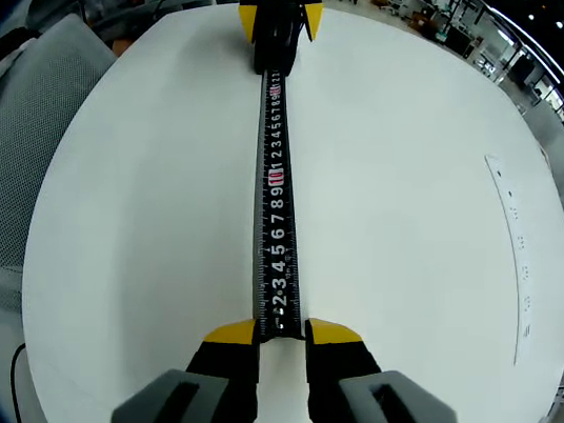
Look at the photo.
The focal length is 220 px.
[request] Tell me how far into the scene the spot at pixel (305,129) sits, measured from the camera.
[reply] Approx. 18.6 cm.
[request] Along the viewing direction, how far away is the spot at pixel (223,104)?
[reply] Approx. 19.0 cm.
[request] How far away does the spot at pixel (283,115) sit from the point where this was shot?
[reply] Approx. 17.5 cm.
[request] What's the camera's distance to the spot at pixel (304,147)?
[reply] Approx. 17.7 cm.
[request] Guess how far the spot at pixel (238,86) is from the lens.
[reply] Approx. 20.3 cm.
